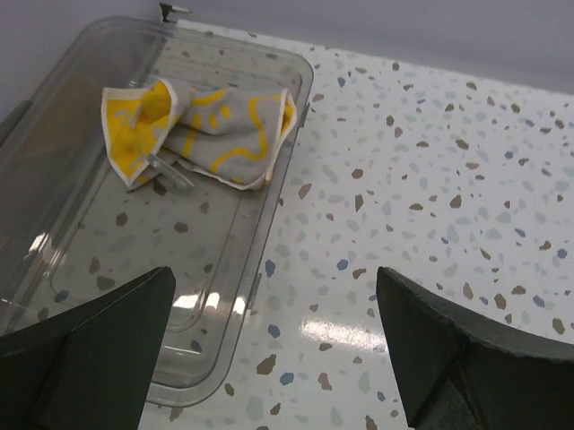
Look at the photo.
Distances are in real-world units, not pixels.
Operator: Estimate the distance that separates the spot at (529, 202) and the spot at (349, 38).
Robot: approx 39.0 cm
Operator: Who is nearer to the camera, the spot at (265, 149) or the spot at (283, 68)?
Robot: The spot at (265, 149) is in front.
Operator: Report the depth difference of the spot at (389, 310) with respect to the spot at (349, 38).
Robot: About -47.0 cm.
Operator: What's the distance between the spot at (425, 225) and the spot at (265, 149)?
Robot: The distance is about 23.2 cm.
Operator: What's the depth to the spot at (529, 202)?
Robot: I'd say 48.5 cm.
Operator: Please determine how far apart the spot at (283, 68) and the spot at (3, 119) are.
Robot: approx 35.1 cm
